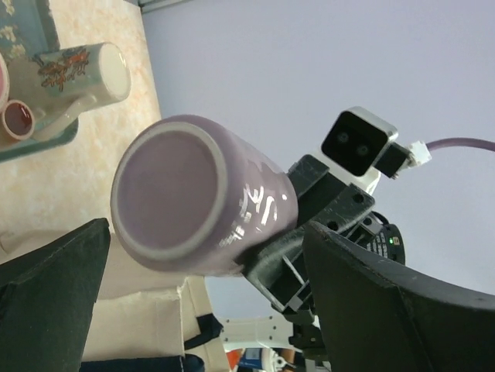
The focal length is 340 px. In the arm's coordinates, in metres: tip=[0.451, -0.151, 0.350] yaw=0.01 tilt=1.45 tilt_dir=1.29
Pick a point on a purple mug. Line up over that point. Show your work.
Purple mug: at (205, 199)
Going straight down, the gripper lands at: (195, 230)
Error right in the image ≈ -0.006 m (as if seen from straight overhead; perspective puts the point's pixel right of the landing spot)
Error up in the image ≈ 0.011 m
Image right, in the arm's axes = (cos(yaw), sin(yaw)) = (cos(0.01), sin(0.01)) = (1.000, 0.010)
Image up, in the arm's axes = (-sin(yaw), cos(yaw)) = (-0.010, 1.000)
Move = error right × image right + error up × image up = -0.006 × (1.000, 0.010) + 0.011 × (-0.010, 1.000) = (-0.006, 0.011) m
New position = tip + move = (0.451, -0.151) + (-0.006, 0.011) = (0.445, -0.140) m
Length of the move = √((-0.006)² + 0.011²) = 0.013 m
Lined up already (within 0.02 m)? 0.013 < 0.02, so yes
